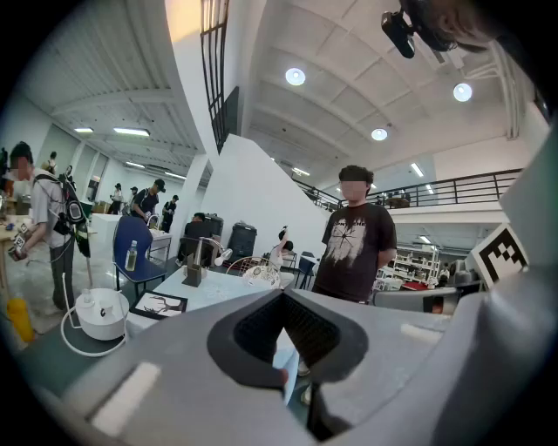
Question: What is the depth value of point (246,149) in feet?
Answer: 11.5

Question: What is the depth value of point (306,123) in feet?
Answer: 14.8

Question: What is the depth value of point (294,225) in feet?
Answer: 12.7

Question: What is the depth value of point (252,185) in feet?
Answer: 11.5

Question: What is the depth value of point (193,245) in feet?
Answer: 5.3

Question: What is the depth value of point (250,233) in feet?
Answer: 9.5

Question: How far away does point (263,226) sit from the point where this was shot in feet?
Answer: 11.6

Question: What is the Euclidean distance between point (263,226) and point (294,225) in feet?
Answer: 3.0

